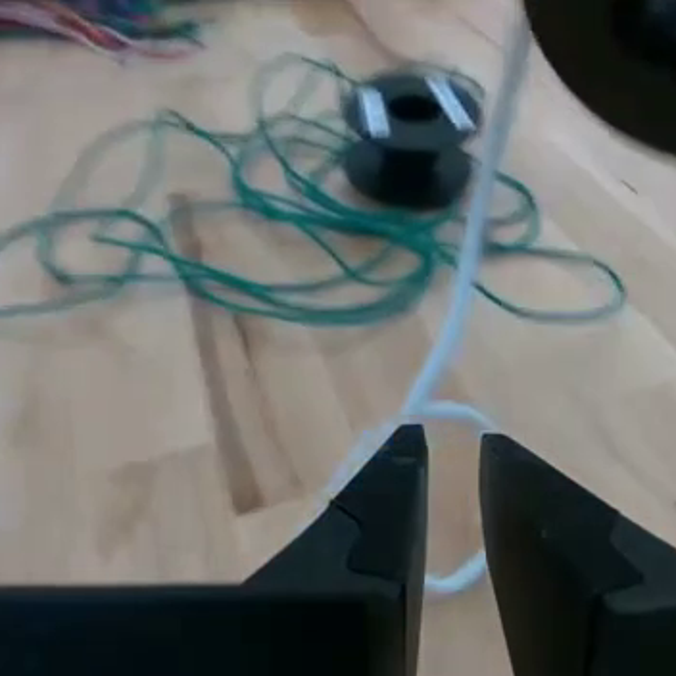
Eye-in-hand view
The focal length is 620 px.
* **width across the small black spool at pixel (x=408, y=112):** 4.9 centimeters
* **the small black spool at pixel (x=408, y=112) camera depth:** 31.0 centimeters
